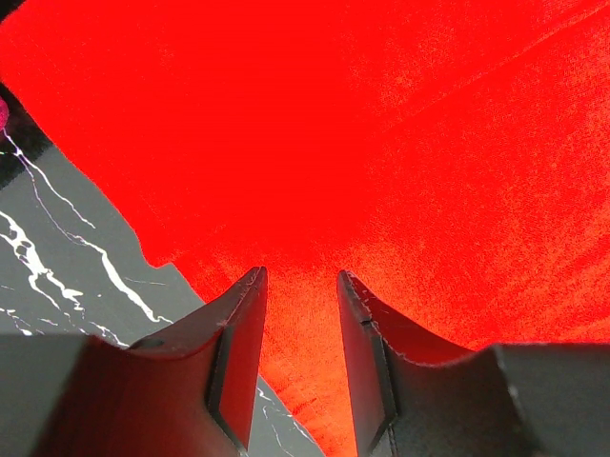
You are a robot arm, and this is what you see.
The distance from the camera to the point at x=67, y=221 is 19cm.
From the viewpoint of this photo, the point at x=551, y=151 is 14cm away.
The estimated depth of the point at x=568, y=139 from the camera is 14cm.
The z-distance from the camera to the point at x=332, y=273 is 18cm.
The distance between the lens and the point at x=579, y=86 is 13cm.
In the real scene, the point at x=67, y=221 and the point at x=568, y=139 are separated by 23cm, point to point.
The range from the camera to the point at x=440, y=200 is 16cm.
The camera sees the point at x=30, y=33 at a depth of 14cm.
